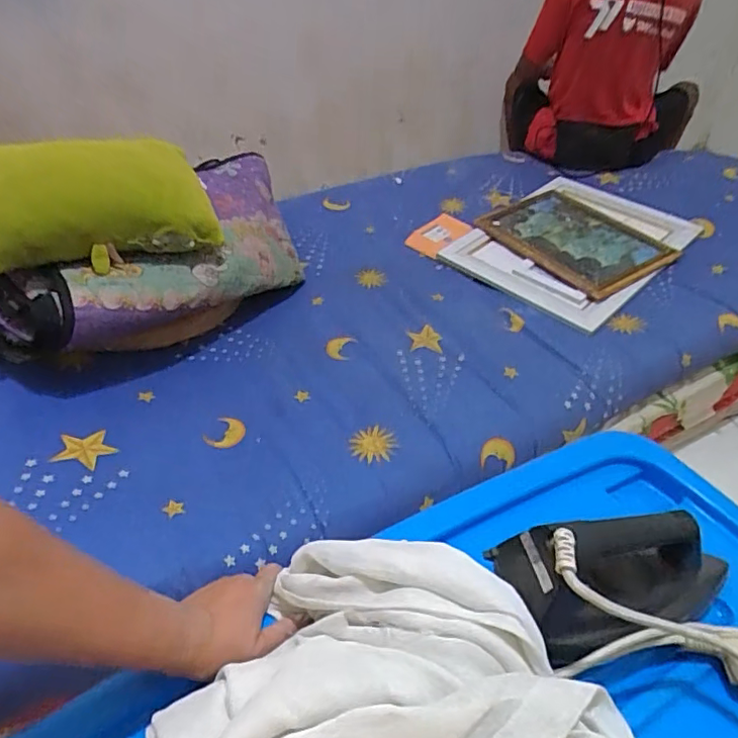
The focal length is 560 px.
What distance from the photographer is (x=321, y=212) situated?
1348 millimetres

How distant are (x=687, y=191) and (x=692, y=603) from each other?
127.4 cm

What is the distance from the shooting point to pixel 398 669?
1.251 ft

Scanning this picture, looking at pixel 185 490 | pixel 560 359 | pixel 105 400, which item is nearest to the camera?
pixel 185 490

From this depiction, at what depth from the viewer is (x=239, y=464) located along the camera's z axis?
849mm

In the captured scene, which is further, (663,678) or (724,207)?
(724,207)

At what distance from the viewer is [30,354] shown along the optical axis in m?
0.816

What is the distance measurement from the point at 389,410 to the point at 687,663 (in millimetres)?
541

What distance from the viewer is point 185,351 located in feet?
3.336

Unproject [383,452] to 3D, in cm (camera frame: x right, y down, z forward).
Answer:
(2.2, 12.5, 84.9)

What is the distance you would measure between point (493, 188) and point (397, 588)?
4.199 feet

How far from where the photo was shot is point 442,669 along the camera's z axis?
1.242 feet

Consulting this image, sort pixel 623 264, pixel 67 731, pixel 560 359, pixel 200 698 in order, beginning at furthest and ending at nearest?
pixel 623 264
pixel 560 359
pixel 67 731
pixel 200 698

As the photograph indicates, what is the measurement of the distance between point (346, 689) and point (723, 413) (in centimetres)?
118.7

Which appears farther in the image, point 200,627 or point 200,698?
point 200,627

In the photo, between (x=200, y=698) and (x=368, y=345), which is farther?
(x=368, y=345)

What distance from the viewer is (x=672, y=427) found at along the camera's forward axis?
1116 mm

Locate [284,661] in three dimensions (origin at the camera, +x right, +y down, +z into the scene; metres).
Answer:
(-0.060, 0.209, 0.402)

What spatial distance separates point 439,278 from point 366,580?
0.837 m

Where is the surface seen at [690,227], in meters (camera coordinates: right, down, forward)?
(0.722, -0.316, 1.264)

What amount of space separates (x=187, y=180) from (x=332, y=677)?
30.88 inches

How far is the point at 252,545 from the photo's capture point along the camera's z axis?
2.392 ft

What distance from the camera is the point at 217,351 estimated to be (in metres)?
1.015
